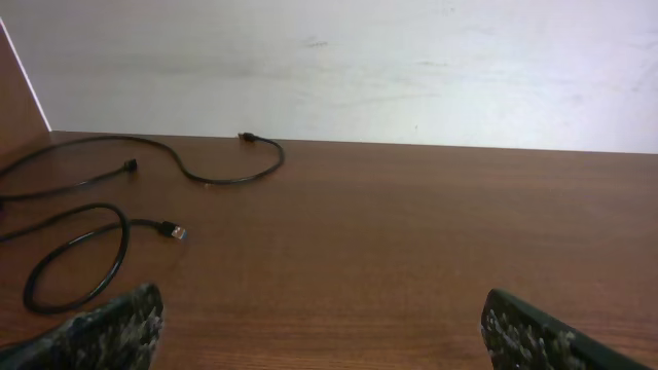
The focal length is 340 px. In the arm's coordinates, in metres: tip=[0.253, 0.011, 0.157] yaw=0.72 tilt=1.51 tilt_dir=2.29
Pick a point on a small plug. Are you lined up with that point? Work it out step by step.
Small plug: at (170, 229)
Where the gripper would land if lowered vertically: below the picture
Gap right in the picture ≈ -0.179 m
Gap up in the picture ≈ 0.238 m
Picture right, in the arm's axes = (cos(yaw), sin(yaw)) = (cos(0.72), sin(0.72)) = (0.752, 0.659)
Picture up, in the arm's axes = (-sin(yaw), cos(yaw)) = (-0.659, 0.752)
Move = gap right · picture right + gap up · picture up = -0.179 · (0.752, 0.659) + 0.238 · (-0.659, 0.752) = (-0.291, 0.061) m
New position = tip + move = (0.253, 0.011) + (-0.291, 0.061) = (-0.038, 0.072) m
Distance to move = √((-0.291)² + 0.061²) = 0.297 m
Lined up (within 0.02 m)? 0.297 ≥ 0.02, so no
